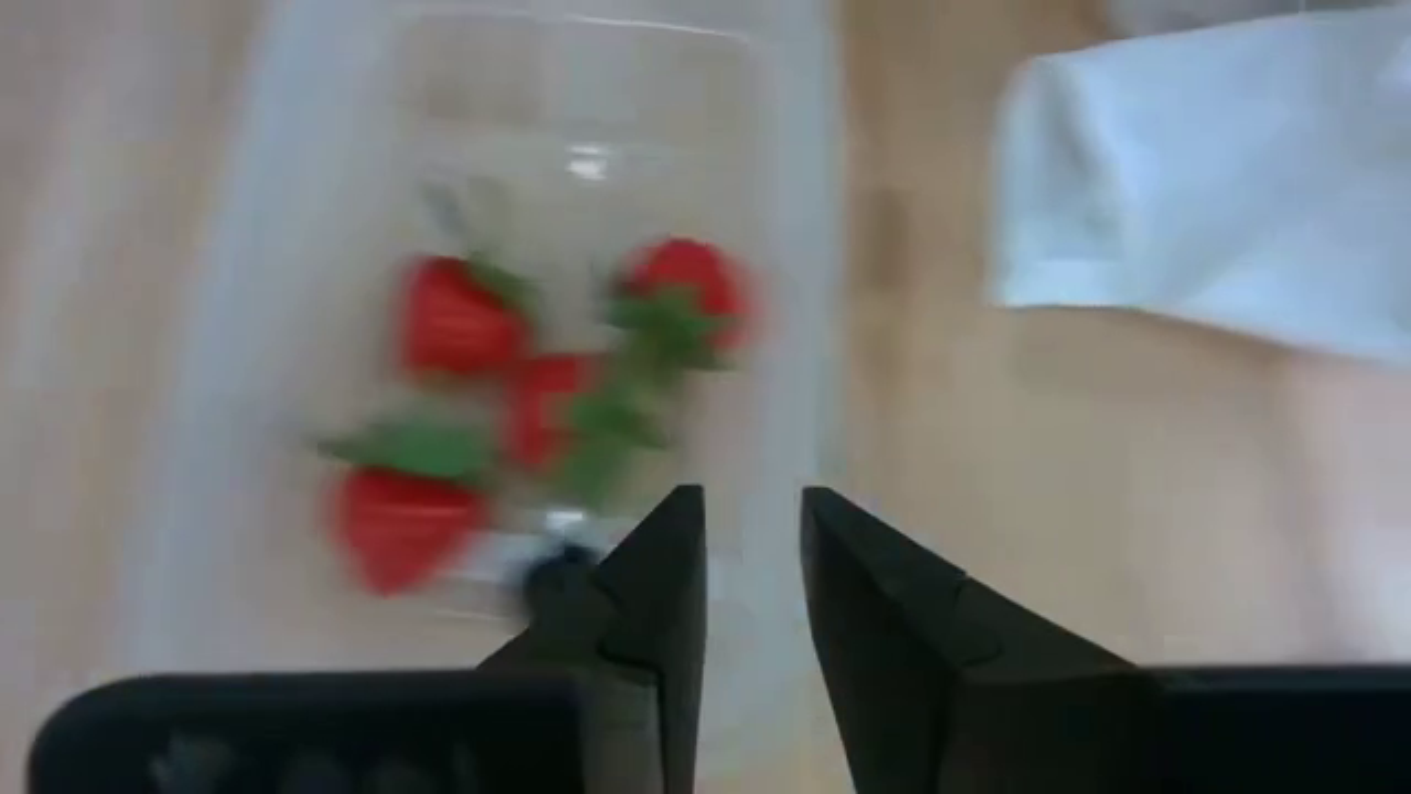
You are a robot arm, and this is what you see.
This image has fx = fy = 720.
If you pull the white cloth @ (1202, 151) toward the centre of the photo, on which side of it are you, left or right?
A: left B: right
A
After a pan to centre the white cloth @ (1202, 151) that stops halfway, on which side of centre does the white cloth @ (1202, 151) remain, left or right?
A: left B: right
B
